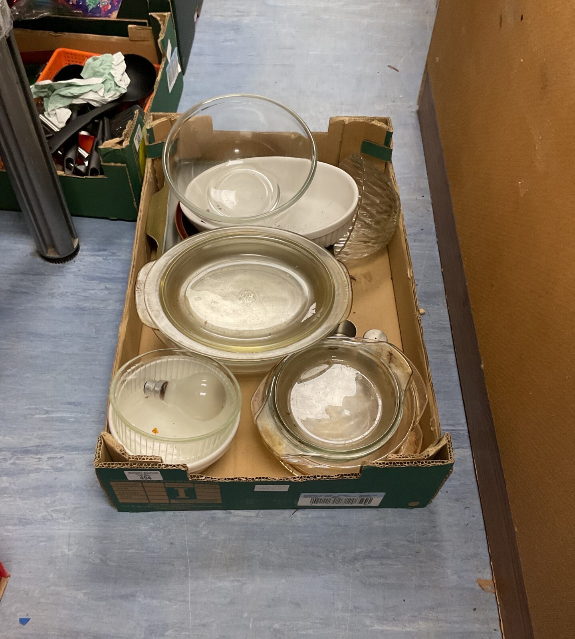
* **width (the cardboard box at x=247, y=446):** 44.6 cm
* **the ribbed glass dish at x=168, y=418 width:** 16.4 cm
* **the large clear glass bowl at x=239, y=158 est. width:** 22.3 cm
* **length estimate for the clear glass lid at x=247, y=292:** 26.7 cm
